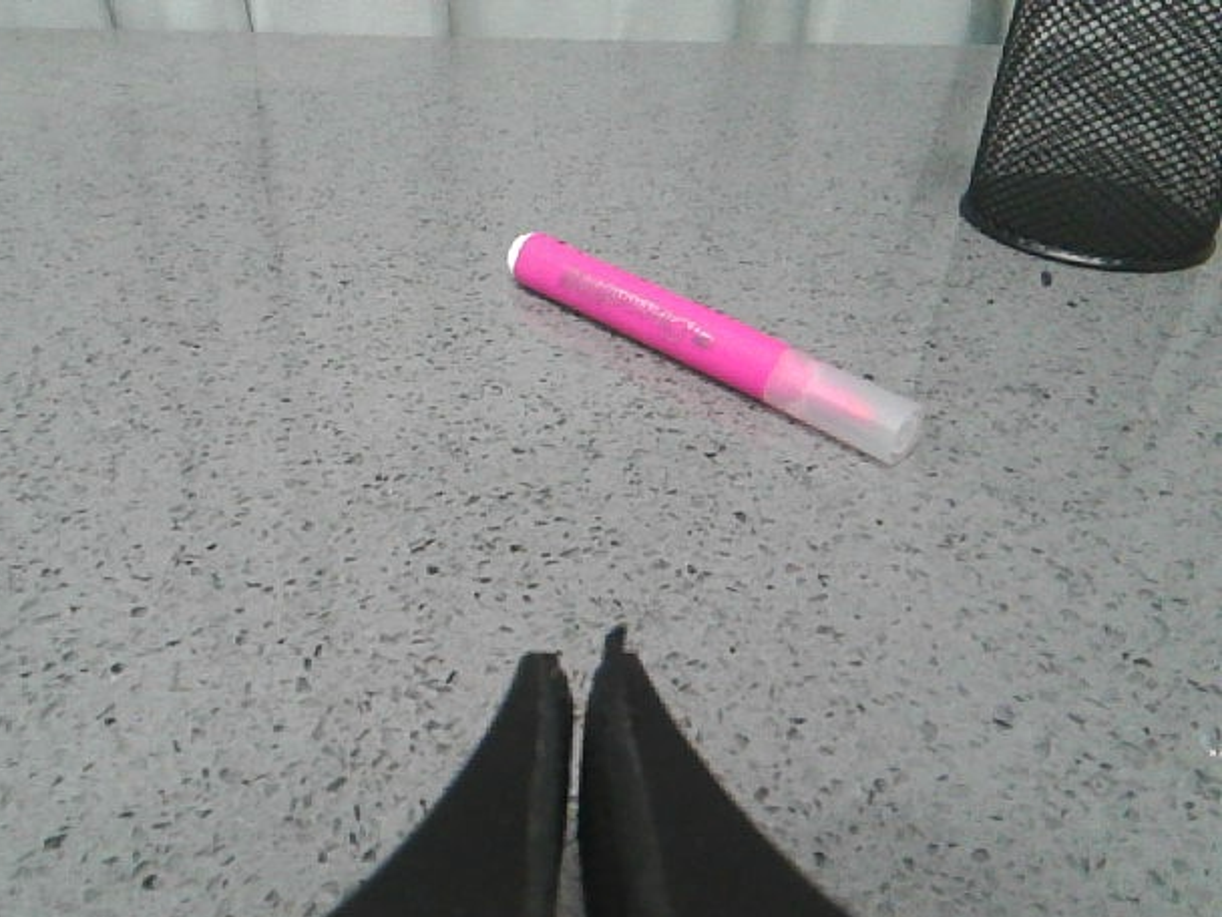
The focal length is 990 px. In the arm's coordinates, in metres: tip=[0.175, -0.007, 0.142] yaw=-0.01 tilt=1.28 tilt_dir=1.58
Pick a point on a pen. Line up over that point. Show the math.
Pen: at (710, 342)
Going straight down, the gripper lands at: (584, 908)
Offset right in the image ≈ 0.034 m
Offset up in the image ≈ 0.144 m
Image right, in the arm's axes = (cos(yaw), sin(yaw)) = (cos(-0.01), sin(-0.01)) = (1.000, -0.010)
Image up, in the arm's axes = (-sin(yaw), cos(yaw)) = (0.010, 1.000)
Move = offset right × image right + offset up × image up = 0.034 × (1.000, -0.010) + 0.144 × (0.010, 1.000) = (0.035, 0.144) m
Target = tip + move = (0.175, -0.007) + (0.035, 0.144) = (0.210, 0.137) m
Distance to move = √(0.035² + 0.144²) = 0.148 m
Lined up already (within 0.02 m)? 0.148 ≥ 0.02, so no
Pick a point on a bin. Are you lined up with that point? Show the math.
Bin: at (1106, 131)
Going straight down, the gripper lands at: (584, 908)
Offset right in the image ≈ 0.174 m
Offset up in the image ≈ 0.248 m
Image right, in the arm's axes = (cos(yaw), sin(yaw)) = (cos(-0.01), sin(-0.01)) = (1.000, -0.010)
Image up, in the arm's axes = (-sin(yaw), cos(yaw)) = (0.010, 1.000)
Move = offset right × image right + offset up × image up = 0.174 × (1.000, -0.010) + 0.248 × (0.010, 1.000) = (0.176, 0.246) m
Target = tip + move = (0.175, -0.007) + (0.176, 0.246) = (0.351, 0.239) m
Distance to move = √(0.176² + 0.246²) = 0.302 m
Lined up (within 0.02 m)? 0.302 ≥ 0.02, so no
